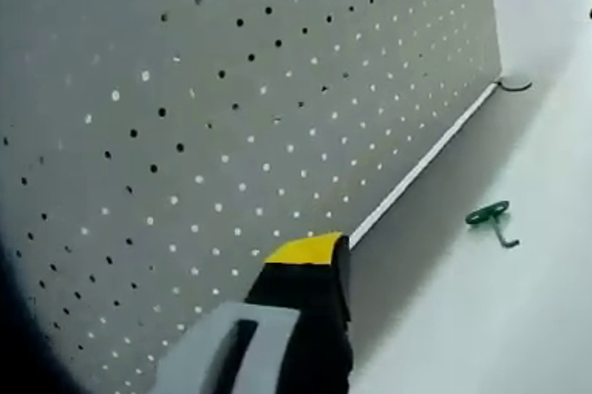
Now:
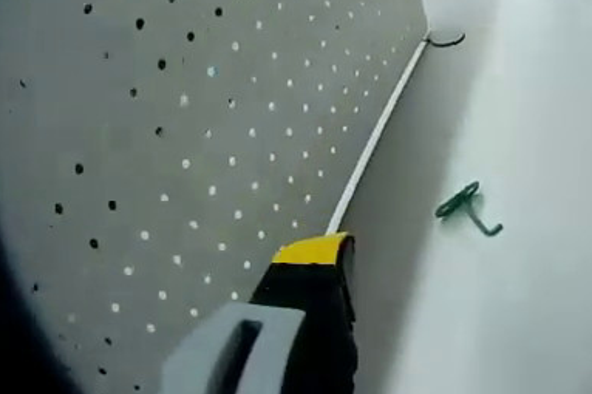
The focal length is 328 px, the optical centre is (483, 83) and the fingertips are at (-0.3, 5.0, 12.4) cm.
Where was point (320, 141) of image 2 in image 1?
[370, 155]
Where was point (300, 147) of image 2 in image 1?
[351, 155]
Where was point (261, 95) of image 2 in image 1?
[329, 103]
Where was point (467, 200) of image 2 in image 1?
[495, 216]
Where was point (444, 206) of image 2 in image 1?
[474, 214]
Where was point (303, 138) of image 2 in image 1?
[355, 148]
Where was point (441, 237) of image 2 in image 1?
[465, 246]
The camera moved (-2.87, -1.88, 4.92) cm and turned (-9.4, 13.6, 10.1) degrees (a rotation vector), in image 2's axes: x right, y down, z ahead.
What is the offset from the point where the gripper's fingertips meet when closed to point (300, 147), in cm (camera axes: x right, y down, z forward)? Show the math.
Same point in image 1: (351, 155)
Lens distortion: too large to triangulate
Depth ≈ 22.2 cm
Right of the camera ≈ -14.2 cm
Down from the camera ≈ 4.9 cm
Offset = (right, down, depth) − fingertips = (-14.2, 4.9, 22.2) − (-0.3, 5.0, 12.4) = (-13.9, -0.1, 9.8) cm
Between the fingers? no
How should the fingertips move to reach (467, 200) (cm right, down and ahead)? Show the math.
Same point in image 1: (495, 216)
Lens distortion: small
Without the rotation = (495, 216) rotated by (9.4, -13.6, -10.1) degrees = (436, 161)
Parallax in y = 161 − 200 = -39 px
Pixels from centre = 161 − 83 = 78 px
Depth = (focal length × move down − pixels from centre × move ahead) / parallax = (328 × (-1.88) − 78 × 4.92) / (-39) = (-616.64 − 383.76) / (-39) = -1000.4 / (-39) = 25.7 cm
Right of the camera ≈ -1.3 cm
Down from the camera ≈ 9.6 cm
Offset = (right, down, depth) − fingertips = (-1.3, 9.6, 25.7) − (-0.3, 5.0, 12.4) = (-1.0, 4.6, 13.3) cm
Between the fingers? no
